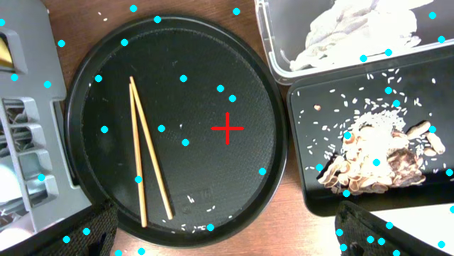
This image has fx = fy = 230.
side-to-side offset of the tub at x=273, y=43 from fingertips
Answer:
Right 6.7 cm.
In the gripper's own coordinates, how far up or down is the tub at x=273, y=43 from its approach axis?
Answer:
Up 4.4 cm.
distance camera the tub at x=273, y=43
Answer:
32.8 cm.
